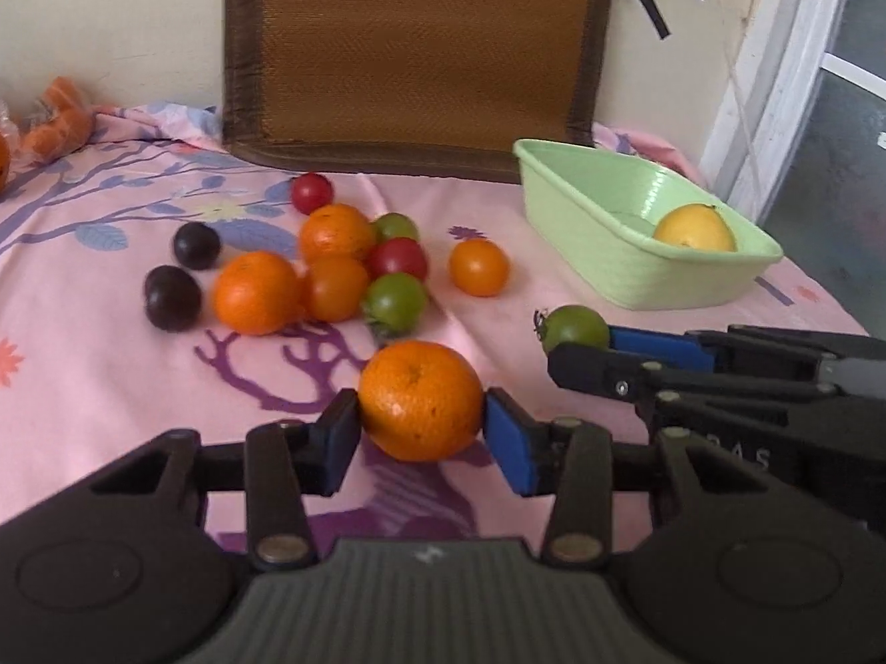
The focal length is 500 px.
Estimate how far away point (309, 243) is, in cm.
23.7
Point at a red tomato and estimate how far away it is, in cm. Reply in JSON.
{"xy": [396, 255], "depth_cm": 23.7}
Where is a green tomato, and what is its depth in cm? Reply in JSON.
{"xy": [396, 299], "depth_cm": 21.2}
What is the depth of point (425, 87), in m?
0.455
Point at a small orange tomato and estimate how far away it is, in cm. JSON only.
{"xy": [477, 261], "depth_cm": 25.5}
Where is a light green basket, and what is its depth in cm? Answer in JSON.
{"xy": [591, 219], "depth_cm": 27.5}
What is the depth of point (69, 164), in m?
0.314
